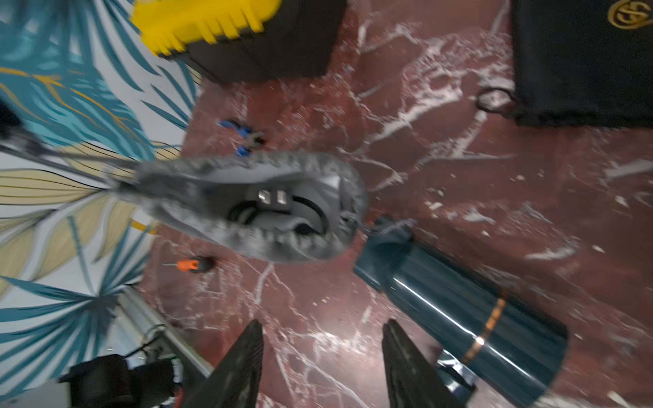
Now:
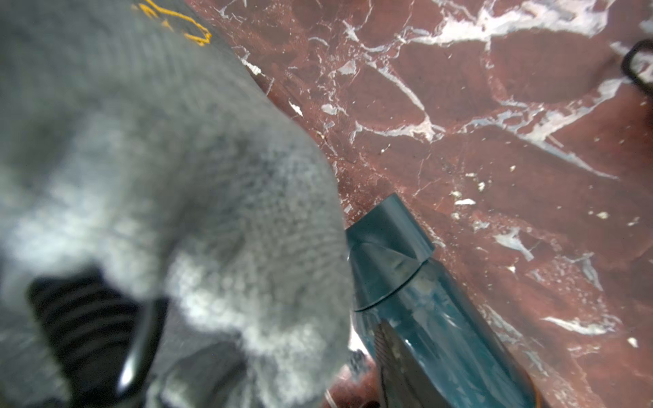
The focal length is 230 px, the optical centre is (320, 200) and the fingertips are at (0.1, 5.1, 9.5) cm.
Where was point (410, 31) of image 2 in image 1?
[369, 136]
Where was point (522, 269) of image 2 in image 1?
[491, 230]
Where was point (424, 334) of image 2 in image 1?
[406, 274]
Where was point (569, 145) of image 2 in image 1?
[477, 150]
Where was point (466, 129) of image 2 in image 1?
[417, 167]
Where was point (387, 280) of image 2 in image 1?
[392, 258]
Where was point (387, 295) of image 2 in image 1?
[394, 266]
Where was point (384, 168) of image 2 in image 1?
[382, 207]
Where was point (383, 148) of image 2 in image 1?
[377, 196]
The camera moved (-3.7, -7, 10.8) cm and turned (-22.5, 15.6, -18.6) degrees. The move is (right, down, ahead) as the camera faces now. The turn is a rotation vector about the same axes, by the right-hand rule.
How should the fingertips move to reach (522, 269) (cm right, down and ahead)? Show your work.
Same point in image 1: (491, 230)
Lens distortion: small
With the camera's turn undone = (491, 230) rotated by (22.5, -15.6, 18.6) degrees = (406, 178)
Parallax in x = 406 − 522 = -116 px
Pixels from centre = 406 − 320 = 86 px
Depth = (focal length × move right − pixels from centre × move ahead) ÷ parallax = (230 × (-3.7) − 86 × 10.8) ÷ (-116) = (-851 − 928.8) ÷ (-116) = -1779.8 ÷ (-116) = 15.3 cm
Right of the camera ≈ 13.5 cm
Down from the camera ≈ 4.3 cm
Offset = (right, down, depth) − fingertips = (13.5, 4.3, 15.3) − (0.1, 5.1, 9.5) = (13.4, -0.8, 5.8) cm
Would the fingertips close on that exact spot? no
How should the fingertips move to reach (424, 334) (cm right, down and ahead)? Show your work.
Same point in image 1: (406, 274)
Lens distortion: small
With the camera's turn undone = (406, 274) rotated by (22.5, -15.6, 18.6) degrees = (326, 192)
Parallax in y = 192 − 334 = -142 px
Pixels from centre = 192 − 200 = -8 px
Depth = (focal length × move down − pixels from centre × move ahead) ÷ parallax = (230 × (-7) − (-8) × 10.8) ÷ (-142) = (-1610 − (-86.4)) ÷ (-142) = -1523.6 ÷ (-142) = 10.7 cm
Right of the camera ≈ 4.9 cm
Down from the camera ≈ 5.8 cm
Offset = (right, down, depth) − fingertips = (4.9, 5.8, 10.7) − (0.1, 5.1, 9.5) = (4.8, 0.7, 1.2) cm
Would the fingertips close on that exact spot? maybe
